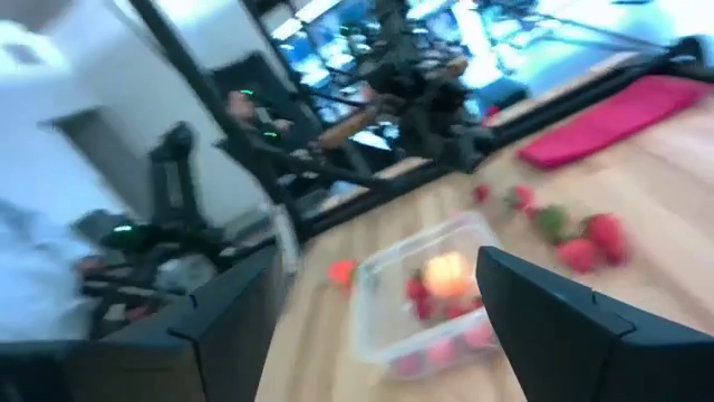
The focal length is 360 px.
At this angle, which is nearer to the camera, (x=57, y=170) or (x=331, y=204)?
(x=331, y=204)

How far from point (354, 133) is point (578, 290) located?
5.922 feet

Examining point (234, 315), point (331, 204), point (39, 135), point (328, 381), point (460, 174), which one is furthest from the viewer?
point (39, 135)

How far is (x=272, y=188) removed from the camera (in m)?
0.76

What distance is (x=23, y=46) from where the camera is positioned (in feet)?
10.91

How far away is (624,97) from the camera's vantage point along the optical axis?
58.4 centimetres

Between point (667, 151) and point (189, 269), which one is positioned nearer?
point (667, 151)

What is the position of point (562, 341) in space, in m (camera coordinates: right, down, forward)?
(0.041, 0.028, 0.072)

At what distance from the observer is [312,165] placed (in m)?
0.78

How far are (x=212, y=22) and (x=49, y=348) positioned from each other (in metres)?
4.26

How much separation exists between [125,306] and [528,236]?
2.500ft

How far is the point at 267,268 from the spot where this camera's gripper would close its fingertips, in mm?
38

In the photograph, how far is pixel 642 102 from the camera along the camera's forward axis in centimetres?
54.8

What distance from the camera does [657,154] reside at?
451 millimetres

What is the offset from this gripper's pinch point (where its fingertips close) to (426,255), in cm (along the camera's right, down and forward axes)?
(8.0, 5.2, 36.3)

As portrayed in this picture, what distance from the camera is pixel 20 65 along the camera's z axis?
10.737ft

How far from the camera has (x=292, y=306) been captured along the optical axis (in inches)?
24.11

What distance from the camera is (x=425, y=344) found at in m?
0.32

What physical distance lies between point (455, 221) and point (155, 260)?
0.65 meters

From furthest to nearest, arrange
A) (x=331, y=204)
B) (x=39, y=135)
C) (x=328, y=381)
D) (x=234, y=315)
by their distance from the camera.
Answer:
(x=39, y=135), (x=331, y=204), (x=328, y=381), (x=234, y=315)

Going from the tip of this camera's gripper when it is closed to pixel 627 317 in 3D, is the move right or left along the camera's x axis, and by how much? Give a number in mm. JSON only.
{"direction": "right", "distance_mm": 38}

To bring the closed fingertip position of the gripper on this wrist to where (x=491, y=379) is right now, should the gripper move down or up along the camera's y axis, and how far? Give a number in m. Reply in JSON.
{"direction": "down", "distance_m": 0.141}

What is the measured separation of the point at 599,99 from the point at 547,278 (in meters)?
0.70

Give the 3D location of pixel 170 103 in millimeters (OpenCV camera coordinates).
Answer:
(-1896, -986, 3682)

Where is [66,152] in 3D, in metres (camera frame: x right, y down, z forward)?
(-2.812, -0.465, 3.492)

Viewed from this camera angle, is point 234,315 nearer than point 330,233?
Yes

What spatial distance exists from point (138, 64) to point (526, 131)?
3.94m
